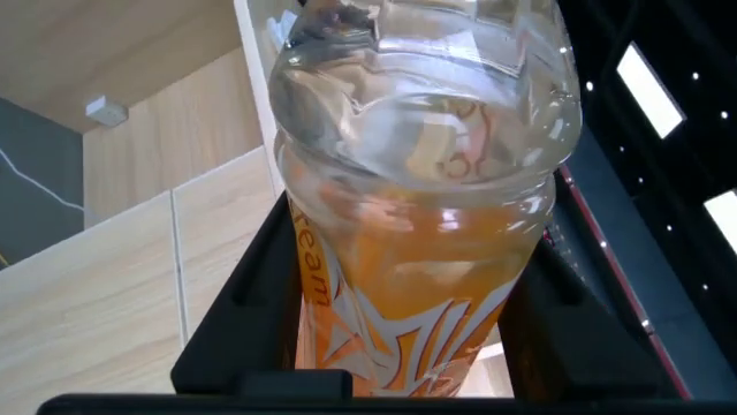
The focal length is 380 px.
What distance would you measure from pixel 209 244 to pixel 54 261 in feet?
0.844

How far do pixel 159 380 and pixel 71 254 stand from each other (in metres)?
0.225

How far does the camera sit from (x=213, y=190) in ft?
1.324

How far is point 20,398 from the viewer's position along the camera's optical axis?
43.2 centimetres

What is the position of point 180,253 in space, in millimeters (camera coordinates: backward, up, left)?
(-399, -52, 200)

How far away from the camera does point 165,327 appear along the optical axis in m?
0.380

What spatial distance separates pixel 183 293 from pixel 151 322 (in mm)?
49

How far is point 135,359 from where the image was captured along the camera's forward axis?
1.256ft

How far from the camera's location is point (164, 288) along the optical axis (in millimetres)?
394

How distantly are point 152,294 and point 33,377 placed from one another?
193mm

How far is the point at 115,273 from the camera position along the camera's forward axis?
1.406 feet

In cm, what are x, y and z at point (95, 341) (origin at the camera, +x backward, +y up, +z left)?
(-41.2, -15.1, 30.1)

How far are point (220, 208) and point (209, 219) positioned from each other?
0.018 m

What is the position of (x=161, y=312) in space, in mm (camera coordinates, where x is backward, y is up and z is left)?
(-386, -112, 213)

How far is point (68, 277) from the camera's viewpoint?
18.12 inches

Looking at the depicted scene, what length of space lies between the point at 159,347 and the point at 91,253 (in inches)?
6.72

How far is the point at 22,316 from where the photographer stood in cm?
47.4

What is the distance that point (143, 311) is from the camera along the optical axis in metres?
0.396
